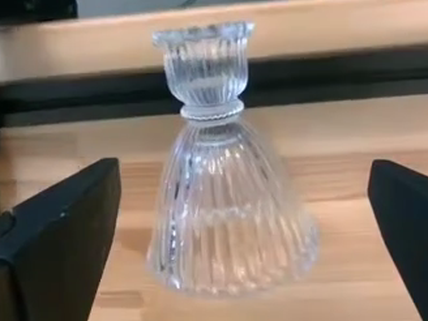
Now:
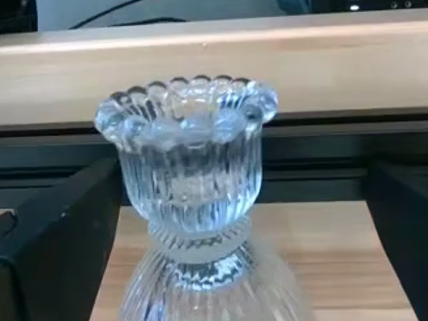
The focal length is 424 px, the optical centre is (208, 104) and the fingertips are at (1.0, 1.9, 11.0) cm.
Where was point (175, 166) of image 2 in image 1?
[196, 60]
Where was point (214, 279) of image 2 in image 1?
[221, 139]
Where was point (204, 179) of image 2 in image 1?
[215, 68]
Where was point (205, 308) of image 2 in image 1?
[216, 157]
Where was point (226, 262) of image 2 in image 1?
[228, 128]
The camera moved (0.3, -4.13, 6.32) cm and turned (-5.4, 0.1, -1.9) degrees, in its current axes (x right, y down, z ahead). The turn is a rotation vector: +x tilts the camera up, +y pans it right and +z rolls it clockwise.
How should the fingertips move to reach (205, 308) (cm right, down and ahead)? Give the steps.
Match in image 1: (216, 157)
Lens distortion: small
With the camera's turn undone = (216, 157) rotated by (5.4, -0.1, 1.9) degrees = (214, 117)
Shift in y = 117 - 308 = -191 px
Pixels from centre = 117 - 104 = 13 px
Depth = (focal length × move down - pixels from centre × move ahead) / shift = (424 × (-4.13) - 13 × 6.32) / (-191) = (-1751.12 - 82.16) / (-191) = -1833.28 / (-191) = 9.6 cm
Right of the camera = (x - centre x) × depth / focal length = (205 - 208) × 9.6 / 424 = -0.1 cm
Down from the camera = (y - centre y) × depth / focal length = (308 - 104) × 9.6 / 424 = 4.6 cm
From the fingertips = (right, down, depth) - fingertips = (-0.1, 4.6, 9.6) - (1.0, 1.9, 11.0) = (-1.1, 2.7, -1.4) cm
Between the fingers? no
